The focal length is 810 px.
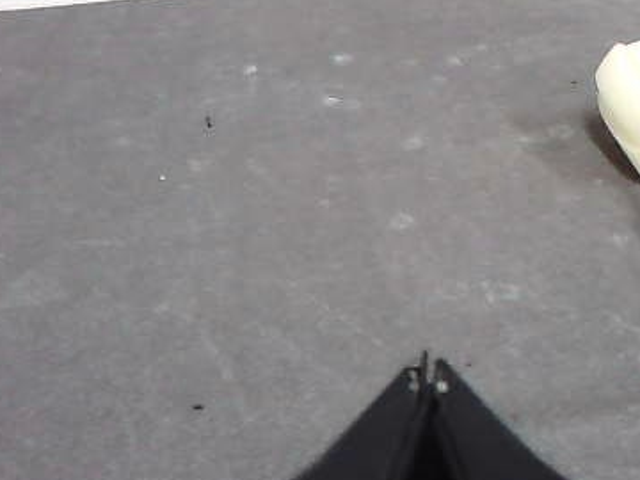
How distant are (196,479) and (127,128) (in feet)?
0.958

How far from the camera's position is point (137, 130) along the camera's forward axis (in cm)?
51.3

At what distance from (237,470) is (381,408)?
0.178 m

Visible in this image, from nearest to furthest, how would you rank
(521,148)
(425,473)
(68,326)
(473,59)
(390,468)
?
(390,468) < (425,473) < (68,326) < (521,148) < (473,59)

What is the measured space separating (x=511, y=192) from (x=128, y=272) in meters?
0.190

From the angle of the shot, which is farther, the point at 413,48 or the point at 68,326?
the point at 413,48

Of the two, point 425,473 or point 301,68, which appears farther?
point 301,68

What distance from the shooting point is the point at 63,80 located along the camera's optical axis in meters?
0.594

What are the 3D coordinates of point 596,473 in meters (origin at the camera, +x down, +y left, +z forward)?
(0.076, -0.090, 0.256)

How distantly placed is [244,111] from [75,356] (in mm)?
232

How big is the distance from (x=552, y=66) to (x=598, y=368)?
30.4cm

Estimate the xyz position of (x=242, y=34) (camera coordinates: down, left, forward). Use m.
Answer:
(-0.162, 0.060, 0.648)

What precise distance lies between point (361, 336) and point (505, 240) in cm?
9.2

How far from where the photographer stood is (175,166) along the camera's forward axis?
469 mm

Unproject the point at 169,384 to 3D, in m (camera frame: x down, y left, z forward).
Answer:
(0.055, 0.056, 0.317)

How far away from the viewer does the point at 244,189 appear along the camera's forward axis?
44.0 cm

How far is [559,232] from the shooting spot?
1.224 ft

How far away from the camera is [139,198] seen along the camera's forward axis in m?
0.443

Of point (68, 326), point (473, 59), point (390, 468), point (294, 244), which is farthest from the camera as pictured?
point (473, 59)

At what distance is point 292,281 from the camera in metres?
0.364

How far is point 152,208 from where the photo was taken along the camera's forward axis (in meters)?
0.431

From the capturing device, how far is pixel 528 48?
57.3 cm

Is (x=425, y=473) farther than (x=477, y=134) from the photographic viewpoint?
No
